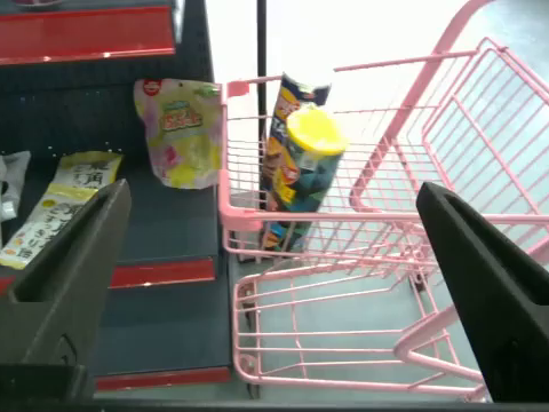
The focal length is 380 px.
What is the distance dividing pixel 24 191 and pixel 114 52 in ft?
1.789

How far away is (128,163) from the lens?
78.6 cm

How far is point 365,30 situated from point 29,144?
2398mm

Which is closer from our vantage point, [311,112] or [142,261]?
[311,112]

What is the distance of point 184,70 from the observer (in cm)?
67.7

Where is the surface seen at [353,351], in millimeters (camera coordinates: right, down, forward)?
(216, 403, 1054)

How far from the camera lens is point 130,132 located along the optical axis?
772 millimetres

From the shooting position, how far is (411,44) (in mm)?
2484

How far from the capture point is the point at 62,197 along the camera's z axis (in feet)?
2.278

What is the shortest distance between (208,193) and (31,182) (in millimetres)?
377

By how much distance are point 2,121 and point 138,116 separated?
27.6 centimetres

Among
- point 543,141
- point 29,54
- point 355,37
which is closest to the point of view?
point 29,54

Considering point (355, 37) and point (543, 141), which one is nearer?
point (543, 141)

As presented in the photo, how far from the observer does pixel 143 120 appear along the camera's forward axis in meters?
0.697

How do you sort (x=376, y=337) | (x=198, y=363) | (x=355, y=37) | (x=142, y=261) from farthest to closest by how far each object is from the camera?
(x=355, y=37) > (x=376, y=337) > (x=198, y=363) > (x=142, y=261)

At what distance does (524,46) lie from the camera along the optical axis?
2504mm

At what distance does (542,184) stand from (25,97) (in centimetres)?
182.1

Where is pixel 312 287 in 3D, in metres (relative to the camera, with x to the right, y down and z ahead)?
(0.118, 0.263, 1.211)

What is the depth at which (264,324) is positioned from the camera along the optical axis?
44.08 inches

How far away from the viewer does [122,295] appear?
0.999 metres

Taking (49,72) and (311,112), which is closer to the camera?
(311,112)

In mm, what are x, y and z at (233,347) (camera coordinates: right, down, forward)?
(-103, 351, 922)

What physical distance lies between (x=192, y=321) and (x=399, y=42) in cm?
227.6
